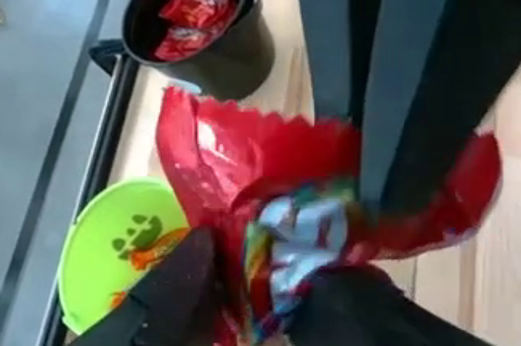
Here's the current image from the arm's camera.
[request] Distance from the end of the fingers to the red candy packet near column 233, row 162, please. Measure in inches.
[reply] That's about 1.0 in.
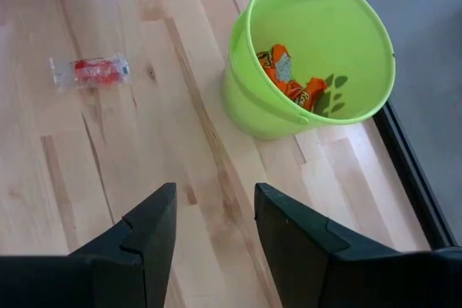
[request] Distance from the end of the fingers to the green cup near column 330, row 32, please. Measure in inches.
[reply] That's about 10.6 in.
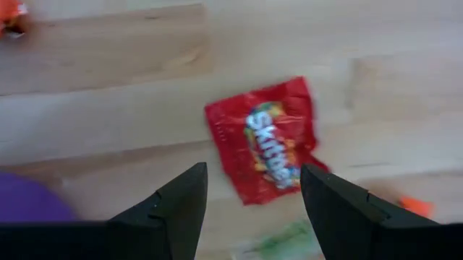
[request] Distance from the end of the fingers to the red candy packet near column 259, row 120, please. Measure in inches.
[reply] That's about 1.9 in.
